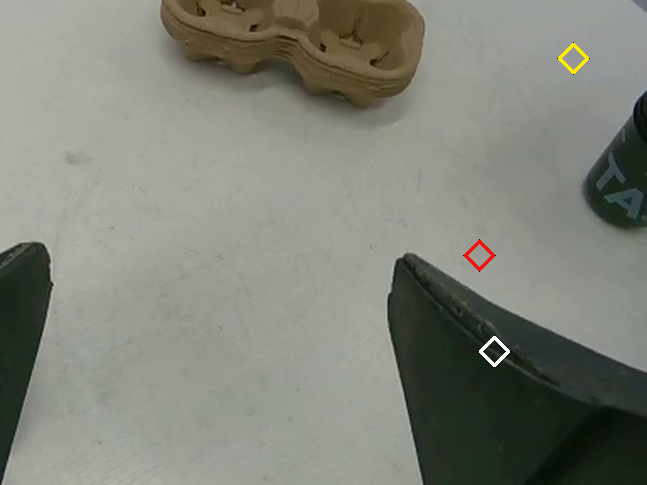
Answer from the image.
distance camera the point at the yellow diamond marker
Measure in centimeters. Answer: 67.3
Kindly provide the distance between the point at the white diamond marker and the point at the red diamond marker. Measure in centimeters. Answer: 44.7
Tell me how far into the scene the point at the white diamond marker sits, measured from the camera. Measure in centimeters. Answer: 9.4
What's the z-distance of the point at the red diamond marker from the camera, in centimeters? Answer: 53.1
